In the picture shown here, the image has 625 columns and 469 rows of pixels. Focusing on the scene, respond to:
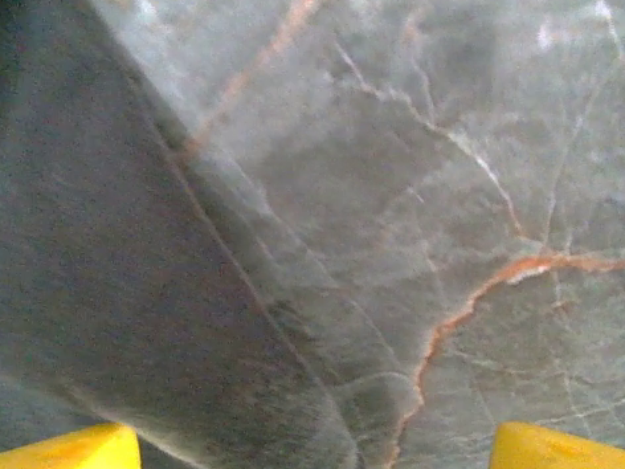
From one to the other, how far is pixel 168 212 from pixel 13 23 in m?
0.044

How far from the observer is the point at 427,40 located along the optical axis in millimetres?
88

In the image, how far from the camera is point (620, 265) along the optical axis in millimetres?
92

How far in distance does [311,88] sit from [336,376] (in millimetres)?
59

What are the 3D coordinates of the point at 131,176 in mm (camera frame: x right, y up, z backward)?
(-34, 11, -97)

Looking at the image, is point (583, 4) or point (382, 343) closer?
point (583, 4)

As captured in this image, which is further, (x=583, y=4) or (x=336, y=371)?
(x=336, y=371)

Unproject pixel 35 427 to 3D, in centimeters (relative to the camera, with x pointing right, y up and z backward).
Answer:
(-6.6, -4.6, -12.1)

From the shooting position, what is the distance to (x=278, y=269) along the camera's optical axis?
10.4 cm

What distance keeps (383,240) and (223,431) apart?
48 millimetres

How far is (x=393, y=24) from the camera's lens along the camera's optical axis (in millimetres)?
88

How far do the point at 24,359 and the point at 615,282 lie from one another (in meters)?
0.111

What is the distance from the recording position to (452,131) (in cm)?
9.1

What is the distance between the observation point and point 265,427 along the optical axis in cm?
9.9

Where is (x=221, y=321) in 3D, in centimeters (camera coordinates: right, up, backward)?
(-1.7, -1.7, -9.8)

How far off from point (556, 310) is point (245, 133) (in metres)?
0.067

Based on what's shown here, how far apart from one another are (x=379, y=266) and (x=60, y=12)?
0.249ft

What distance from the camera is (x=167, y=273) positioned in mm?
97

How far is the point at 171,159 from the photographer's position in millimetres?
100

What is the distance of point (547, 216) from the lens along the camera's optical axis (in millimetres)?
92
